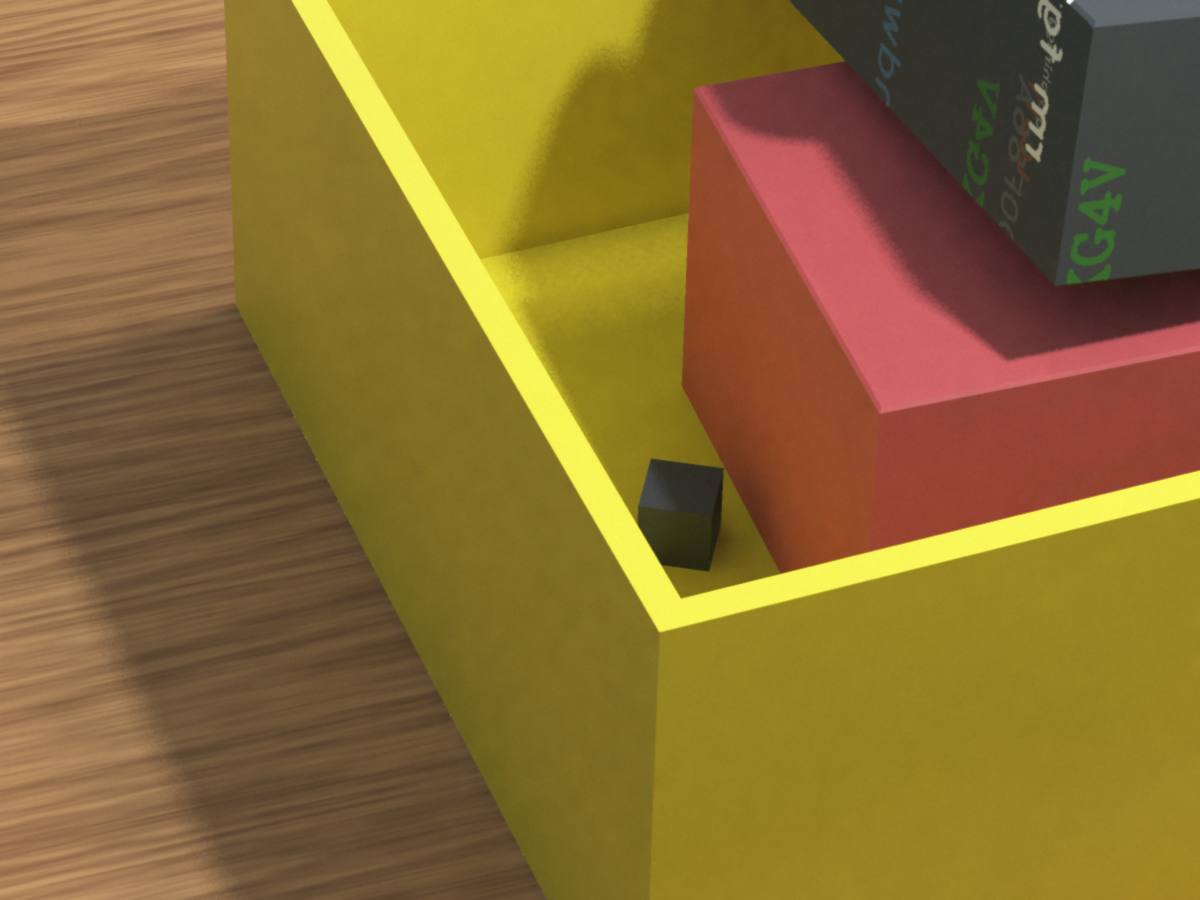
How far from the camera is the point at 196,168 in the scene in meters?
1.16

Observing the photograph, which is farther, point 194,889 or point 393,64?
point 393,64

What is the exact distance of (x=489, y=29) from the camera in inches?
42.83

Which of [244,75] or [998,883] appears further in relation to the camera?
[244,75]

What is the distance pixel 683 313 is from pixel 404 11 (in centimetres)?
10.1

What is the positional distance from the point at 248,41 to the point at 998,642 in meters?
0.25

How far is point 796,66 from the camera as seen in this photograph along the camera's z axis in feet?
3.70

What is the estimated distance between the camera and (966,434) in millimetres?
968

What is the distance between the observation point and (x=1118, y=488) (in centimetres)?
99.2

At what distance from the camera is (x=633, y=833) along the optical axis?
35.57 inches

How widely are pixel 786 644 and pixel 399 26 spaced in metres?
0.26

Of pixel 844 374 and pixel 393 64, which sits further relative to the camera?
pixel 393 64

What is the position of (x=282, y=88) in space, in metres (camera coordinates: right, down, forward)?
(-0.069, -0.078, 1.031)

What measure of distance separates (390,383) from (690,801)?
14.9 centimetres

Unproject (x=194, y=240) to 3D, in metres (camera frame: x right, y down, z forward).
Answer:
(-0.097, -0.050, 1.139)

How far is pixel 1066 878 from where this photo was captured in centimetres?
94.6

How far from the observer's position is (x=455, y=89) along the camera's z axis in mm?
1095

